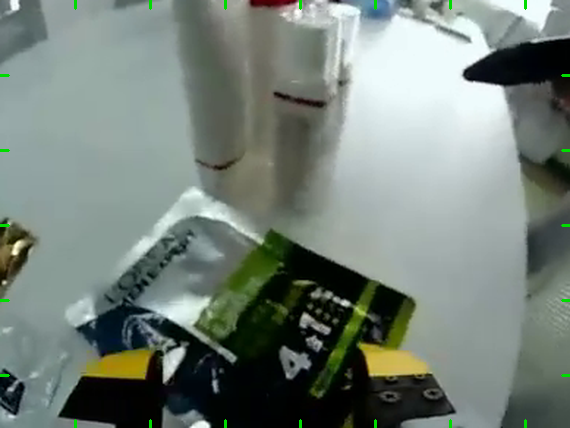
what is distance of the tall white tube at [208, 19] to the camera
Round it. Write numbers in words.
Five inches
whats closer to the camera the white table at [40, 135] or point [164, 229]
Point [164, 229]
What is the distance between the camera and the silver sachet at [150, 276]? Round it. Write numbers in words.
Six inches
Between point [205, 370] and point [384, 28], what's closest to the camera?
Point [205, 370]
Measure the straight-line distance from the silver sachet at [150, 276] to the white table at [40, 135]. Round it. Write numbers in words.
Ten inches
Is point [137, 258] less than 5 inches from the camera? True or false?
False
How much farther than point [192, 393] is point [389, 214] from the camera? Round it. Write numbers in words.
Three inches
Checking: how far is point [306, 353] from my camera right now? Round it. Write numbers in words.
Six inches
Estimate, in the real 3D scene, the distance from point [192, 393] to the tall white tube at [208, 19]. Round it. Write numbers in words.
Seven inches
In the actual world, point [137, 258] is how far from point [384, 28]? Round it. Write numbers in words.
Twenty-eight inches
